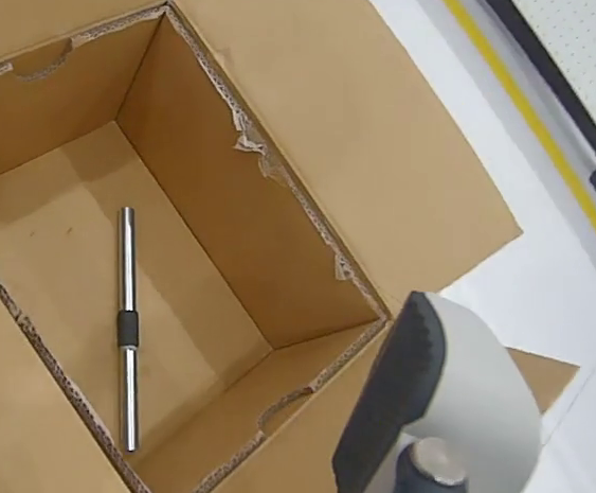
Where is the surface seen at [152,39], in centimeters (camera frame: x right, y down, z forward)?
(-11.8, -16.6, 41.1)

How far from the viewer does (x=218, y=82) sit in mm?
388

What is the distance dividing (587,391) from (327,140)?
1.774m

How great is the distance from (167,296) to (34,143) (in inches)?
7.33

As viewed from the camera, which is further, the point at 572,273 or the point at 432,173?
the point at 572,273

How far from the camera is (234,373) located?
48.4 centimetres

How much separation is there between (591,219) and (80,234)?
2.085m

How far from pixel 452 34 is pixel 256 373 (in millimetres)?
1854

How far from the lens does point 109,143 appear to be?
1.584 ft

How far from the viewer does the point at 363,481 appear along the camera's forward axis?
0.306ft

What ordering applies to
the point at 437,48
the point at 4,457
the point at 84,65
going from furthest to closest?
the point at 437,48
the point at 84,65
the point at 4,457

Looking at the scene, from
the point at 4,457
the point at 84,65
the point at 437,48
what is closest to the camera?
the point at 4,457

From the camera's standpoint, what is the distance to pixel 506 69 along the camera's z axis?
2.116 m

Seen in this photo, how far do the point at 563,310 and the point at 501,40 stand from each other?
1.015 m

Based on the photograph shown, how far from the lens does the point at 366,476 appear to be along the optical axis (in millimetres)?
93

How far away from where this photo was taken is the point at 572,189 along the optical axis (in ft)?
6.923

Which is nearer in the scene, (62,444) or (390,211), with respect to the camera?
(62,444)

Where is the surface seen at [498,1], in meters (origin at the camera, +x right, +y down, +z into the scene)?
(0.718, -0.880, 2.119)

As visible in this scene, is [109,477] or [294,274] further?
[294,274]

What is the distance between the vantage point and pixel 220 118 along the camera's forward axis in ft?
1.326

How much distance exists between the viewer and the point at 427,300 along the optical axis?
0.350 feet

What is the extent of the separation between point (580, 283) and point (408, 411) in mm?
2098

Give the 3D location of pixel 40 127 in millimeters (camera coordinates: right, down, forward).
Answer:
(-215, -97, 396)
